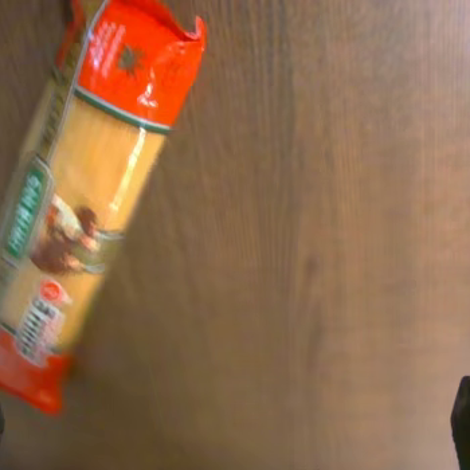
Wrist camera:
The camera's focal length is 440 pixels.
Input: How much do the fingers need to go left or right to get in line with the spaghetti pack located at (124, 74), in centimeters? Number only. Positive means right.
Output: -5.9
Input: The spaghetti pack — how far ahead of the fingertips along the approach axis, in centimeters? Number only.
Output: 18.4
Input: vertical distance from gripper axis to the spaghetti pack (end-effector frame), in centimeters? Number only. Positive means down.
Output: -5.5
